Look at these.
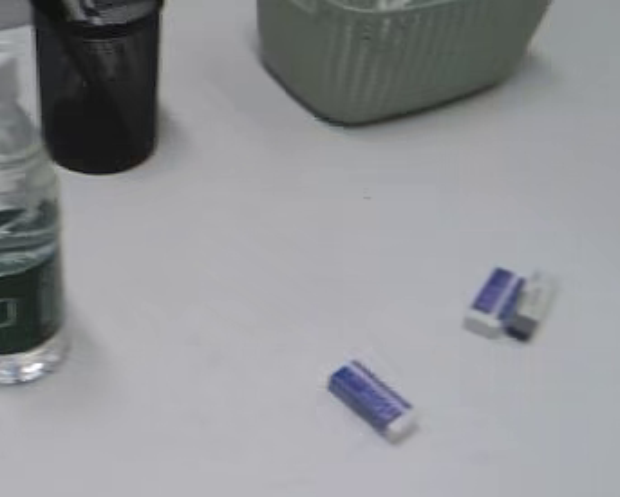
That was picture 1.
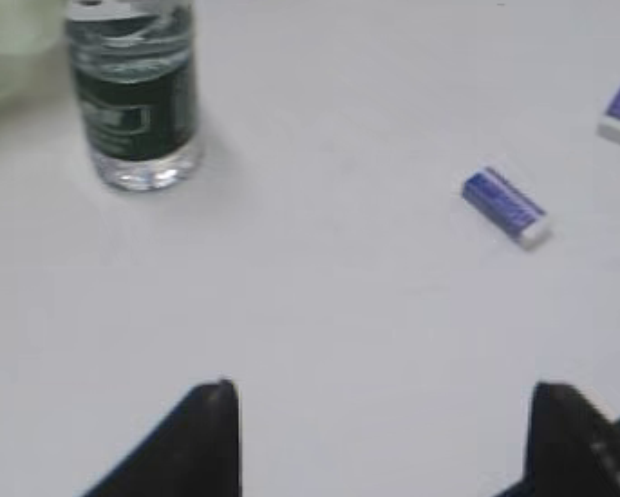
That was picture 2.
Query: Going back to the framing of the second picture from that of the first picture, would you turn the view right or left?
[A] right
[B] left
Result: [B]
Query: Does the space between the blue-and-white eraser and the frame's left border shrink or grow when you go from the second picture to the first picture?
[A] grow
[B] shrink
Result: [B]
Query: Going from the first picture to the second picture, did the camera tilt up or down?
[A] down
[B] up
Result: [A]
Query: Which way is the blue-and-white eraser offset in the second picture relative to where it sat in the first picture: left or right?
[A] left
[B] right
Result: [B]
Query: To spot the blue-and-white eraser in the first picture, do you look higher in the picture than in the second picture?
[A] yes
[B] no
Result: [B]
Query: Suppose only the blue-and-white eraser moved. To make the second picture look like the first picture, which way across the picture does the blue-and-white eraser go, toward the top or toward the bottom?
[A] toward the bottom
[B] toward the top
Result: [A]
